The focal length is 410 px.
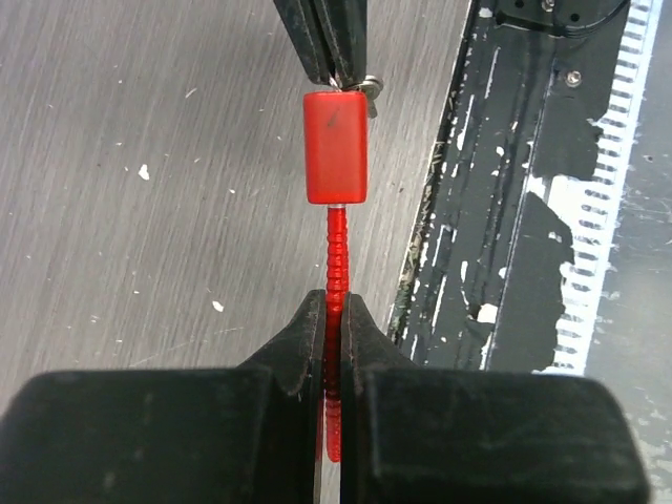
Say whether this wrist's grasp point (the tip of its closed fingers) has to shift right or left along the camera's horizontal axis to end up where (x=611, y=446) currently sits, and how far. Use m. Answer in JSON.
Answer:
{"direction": "right", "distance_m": 0.023}

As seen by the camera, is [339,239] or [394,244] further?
[394,244]

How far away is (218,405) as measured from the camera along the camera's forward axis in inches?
1.28

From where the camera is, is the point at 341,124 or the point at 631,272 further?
the point at 631,272

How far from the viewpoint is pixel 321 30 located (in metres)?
0.108

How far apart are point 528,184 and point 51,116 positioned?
0.338 meters

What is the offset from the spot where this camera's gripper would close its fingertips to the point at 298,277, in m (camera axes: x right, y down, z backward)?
(-0.023, -0.001, -0.132)

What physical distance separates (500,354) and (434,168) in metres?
0.135

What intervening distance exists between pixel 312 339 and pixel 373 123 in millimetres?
225

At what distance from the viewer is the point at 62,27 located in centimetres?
29.0

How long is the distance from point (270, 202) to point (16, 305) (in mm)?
187

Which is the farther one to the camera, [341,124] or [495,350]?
[495,350]

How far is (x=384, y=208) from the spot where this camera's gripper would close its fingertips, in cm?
14.9

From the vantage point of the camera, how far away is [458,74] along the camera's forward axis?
0.292 metres

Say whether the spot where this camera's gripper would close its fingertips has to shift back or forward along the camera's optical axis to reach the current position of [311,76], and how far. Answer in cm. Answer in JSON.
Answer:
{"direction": "back", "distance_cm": 3.0}

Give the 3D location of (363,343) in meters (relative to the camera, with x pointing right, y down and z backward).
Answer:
(0.006, 0.020, -0.094)

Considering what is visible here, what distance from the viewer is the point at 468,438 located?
3.1 cm

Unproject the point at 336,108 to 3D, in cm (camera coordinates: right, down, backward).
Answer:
(0.0, -4.0, -11.2)

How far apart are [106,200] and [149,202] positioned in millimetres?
30

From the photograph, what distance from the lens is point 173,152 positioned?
28.6 cm

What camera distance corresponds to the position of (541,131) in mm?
288

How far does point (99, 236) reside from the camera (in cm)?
28.1

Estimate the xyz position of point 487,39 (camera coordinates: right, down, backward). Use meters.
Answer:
(0.109, -0.155, -0.294)

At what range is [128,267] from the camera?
28.1 centimetres

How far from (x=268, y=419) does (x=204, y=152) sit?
0.274 meters
